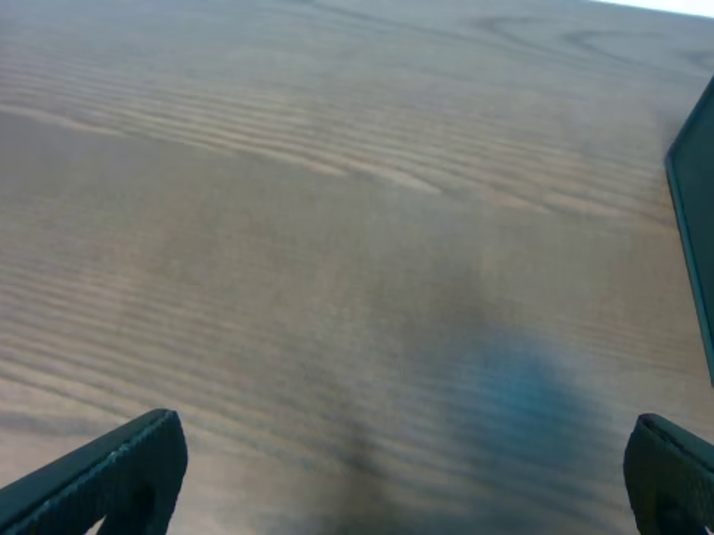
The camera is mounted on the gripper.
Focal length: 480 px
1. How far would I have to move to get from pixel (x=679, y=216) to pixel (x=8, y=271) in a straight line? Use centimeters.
39.0 centimeters.
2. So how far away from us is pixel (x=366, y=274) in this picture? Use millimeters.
266 millimeters.
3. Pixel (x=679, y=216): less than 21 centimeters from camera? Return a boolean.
False
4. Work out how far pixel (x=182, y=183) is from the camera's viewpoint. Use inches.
12.3 inches.
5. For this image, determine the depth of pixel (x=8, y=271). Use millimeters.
272 millimeters.
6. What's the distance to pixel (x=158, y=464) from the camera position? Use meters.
0.090 meters.
